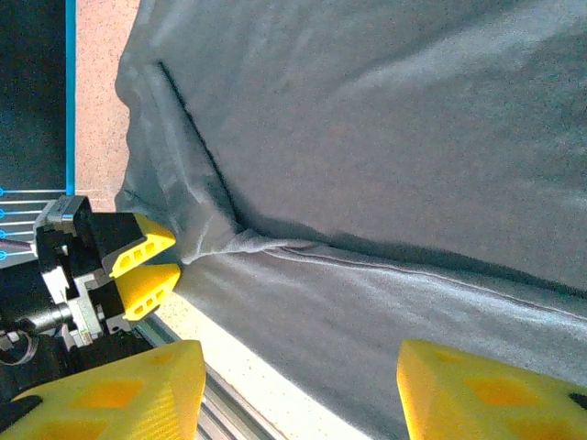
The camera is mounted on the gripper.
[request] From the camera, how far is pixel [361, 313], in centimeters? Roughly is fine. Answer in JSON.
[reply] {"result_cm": 22}
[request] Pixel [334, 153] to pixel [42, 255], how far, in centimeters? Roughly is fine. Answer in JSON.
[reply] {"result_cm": 21}
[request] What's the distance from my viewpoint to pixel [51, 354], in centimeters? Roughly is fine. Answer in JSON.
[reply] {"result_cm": 38}
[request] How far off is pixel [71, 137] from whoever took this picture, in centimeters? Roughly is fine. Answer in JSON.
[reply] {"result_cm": 59}
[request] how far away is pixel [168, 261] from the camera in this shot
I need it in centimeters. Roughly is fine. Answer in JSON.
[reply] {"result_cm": 37}
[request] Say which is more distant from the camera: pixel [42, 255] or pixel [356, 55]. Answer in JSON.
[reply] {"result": "pixel [42, 255]"}
